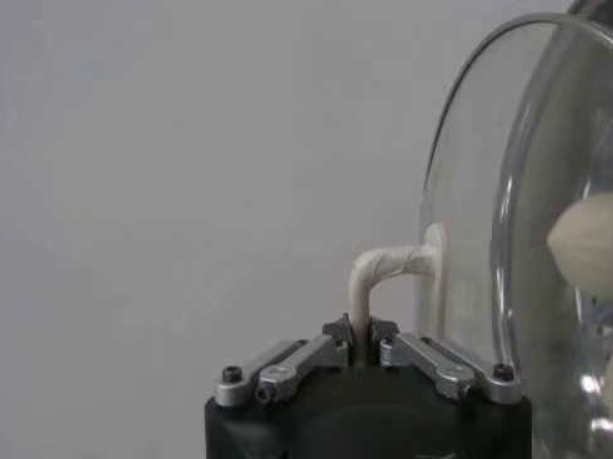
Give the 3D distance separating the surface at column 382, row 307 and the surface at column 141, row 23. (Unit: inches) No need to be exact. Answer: About 19 in.
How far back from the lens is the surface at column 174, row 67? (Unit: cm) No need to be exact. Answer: About 54 cm.
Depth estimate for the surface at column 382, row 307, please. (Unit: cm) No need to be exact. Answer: About 53 cm.
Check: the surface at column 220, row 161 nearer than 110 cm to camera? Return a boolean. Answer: True
